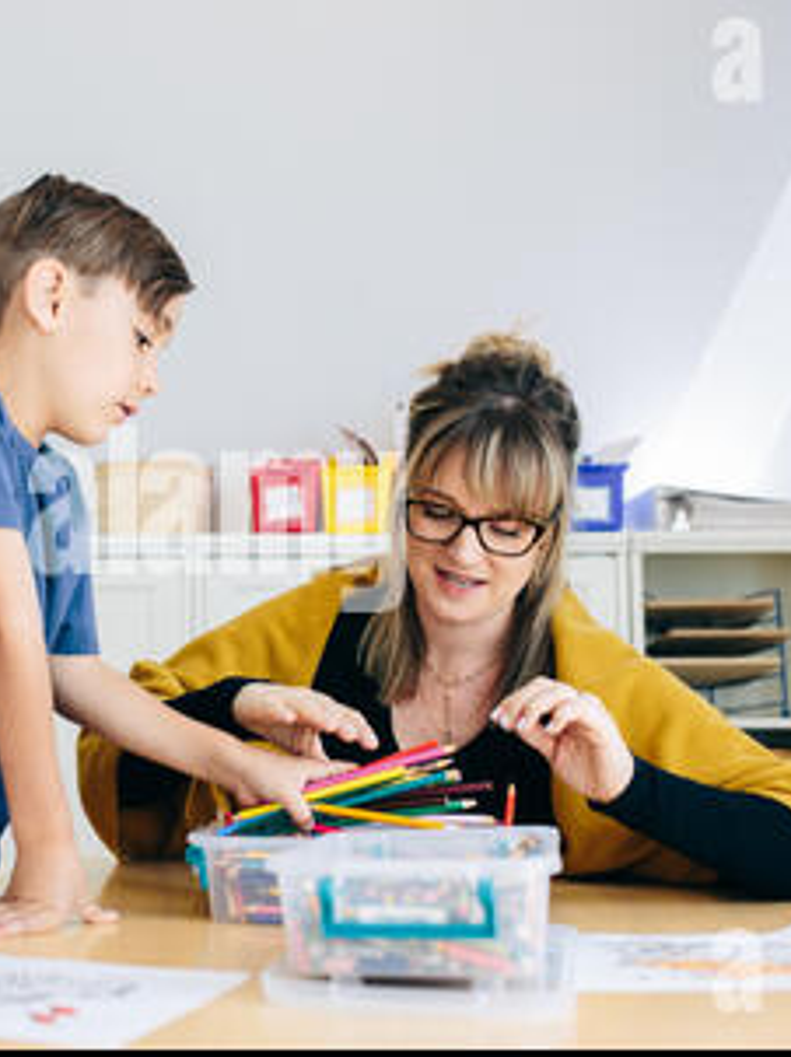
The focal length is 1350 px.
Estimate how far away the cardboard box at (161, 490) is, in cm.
275.4
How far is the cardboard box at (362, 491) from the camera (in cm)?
271.1
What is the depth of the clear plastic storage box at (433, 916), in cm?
68.0
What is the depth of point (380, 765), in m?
1.02
